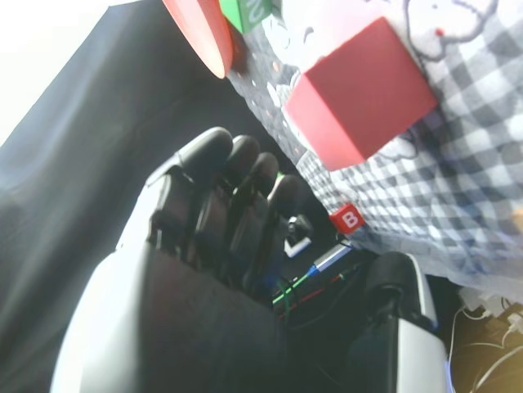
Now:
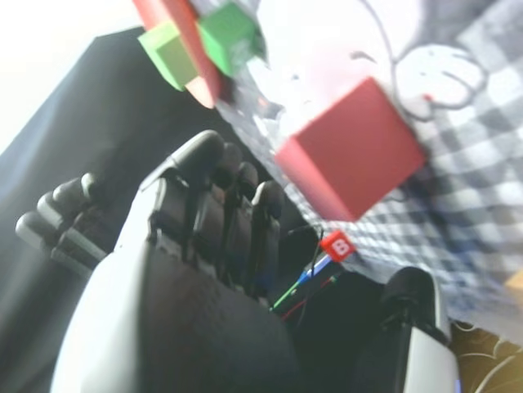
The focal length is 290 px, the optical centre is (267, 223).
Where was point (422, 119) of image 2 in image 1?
[434, 58]
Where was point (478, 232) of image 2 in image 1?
[487, 177]
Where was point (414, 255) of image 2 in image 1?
[423, 218]
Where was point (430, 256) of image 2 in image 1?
[439, 216]
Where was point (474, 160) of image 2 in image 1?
[483, 95]
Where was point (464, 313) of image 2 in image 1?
[472, 277]
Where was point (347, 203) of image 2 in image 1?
[356, 143]
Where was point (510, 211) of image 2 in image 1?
[519, 147]
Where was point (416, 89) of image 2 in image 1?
[428, 25]
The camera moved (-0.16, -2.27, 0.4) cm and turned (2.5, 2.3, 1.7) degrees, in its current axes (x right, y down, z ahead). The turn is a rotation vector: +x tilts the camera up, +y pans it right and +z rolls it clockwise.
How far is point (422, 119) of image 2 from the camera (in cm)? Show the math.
In image 1: (434, 58)
Lens distortion: too large to triangulate
Depth by eye ≈ 11.6 cm
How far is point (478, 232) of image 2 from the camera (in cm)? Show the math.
In image 1: (487, 177)
Lens distortion: too large to triangulate
Depth by eye ≈ 12.8 cm
